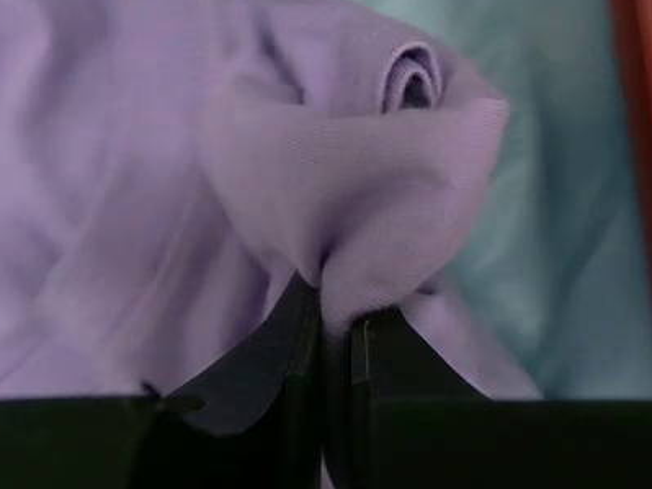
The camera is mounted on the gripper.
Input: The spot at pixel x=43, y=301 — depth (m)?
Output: 0.210
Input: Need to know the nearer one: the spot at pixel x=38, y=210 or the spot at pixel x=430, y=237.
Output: spot at pixel x=430, y=237
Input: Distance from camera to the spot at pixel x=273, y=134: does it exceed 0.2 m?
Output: no
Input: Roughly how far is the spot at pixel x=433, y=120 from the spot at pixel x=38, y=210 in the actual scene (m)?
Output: 0.139
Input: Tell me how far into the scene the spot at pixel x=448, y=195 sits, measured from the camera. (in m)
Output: 0.115
